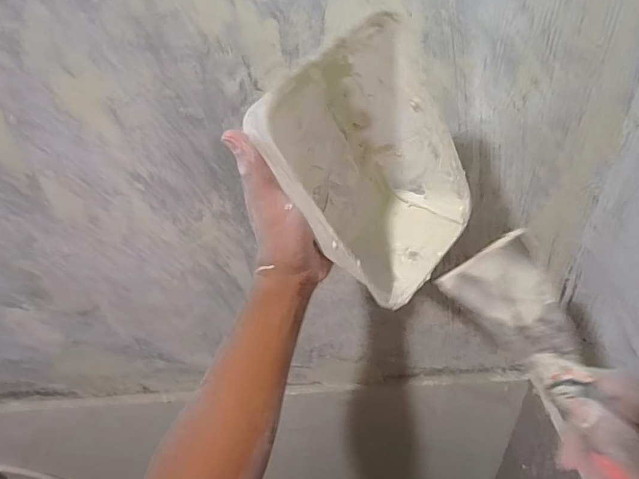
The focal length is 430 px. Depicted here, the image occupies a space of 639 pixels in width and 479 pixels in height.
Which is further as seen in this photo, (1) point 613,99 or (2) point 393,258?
(1) point 613,99

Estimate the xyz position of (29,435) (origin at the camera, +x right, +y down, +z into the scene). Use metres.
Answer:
(-0.694, 0.471, 1.016)

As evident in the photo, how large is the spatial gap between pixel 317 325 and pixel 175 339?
0.216 m

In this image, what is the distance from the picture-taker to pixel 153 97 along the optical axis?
15.96 inches

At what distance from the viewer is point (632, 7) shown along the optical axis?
1.188ft

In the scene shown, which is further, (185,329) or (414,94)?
(185,329)

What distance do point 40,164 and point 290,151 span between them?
0.294m

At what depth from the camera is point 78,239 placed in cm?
51.4

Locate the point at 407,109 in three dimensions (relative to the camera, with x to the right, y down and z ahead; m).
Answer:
(0.061, -0.089, 0.305)

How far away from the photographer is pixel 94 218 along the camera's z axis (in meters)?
0.496

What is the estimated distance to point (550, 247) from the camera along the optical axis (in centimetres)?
52.6

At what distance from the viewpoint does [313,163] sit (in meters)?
0.333

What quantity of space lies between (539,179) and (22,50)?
504 millimetres

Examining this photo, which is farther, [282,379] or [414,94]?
[282,379]

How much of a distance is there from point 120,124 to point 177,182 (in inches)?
3.05

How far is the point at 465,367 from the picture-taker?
2.241 ft

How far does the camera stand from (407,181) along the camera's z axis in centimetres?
35.7

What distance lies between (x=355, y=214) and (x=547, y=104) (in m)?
0.215

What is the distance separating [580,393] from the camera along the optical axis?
26.3cm

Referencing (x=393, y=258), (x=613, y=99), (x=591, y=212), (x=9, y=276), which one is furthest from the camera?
(x=9, y=276)

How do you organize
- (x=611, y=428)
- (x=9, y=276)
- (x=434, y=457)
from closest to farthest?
(x=611, y=428), (x=9, y=276), (x=434, y=457)

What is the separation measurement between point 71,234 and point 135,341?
207 mm

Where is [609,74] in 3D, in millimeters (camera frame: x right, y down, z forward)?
(258, -145, 395)
